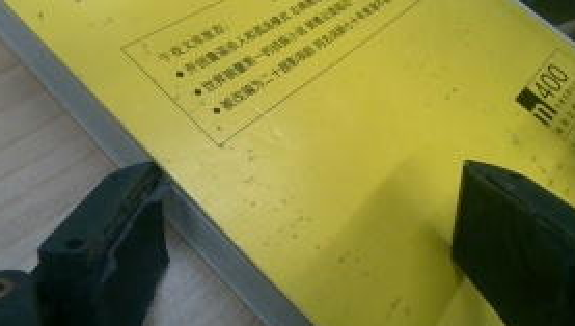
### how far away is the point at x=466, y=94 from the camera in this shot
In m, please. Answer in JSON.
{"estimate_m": 0.123}

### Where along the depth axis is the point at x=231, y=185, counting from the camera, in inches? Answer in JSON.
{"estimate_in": 3.4}

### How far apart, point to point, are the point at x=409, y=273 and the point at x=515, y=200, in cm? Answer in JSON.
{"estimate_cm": 2.4}

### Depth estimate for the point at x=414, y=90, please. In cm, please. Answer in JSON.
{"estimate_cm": 11.7}

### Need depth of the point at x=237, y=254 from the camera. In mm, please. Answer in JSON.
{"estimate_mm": 83}

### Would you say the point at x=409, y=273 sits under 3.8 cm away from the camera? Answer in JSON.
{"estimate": false}

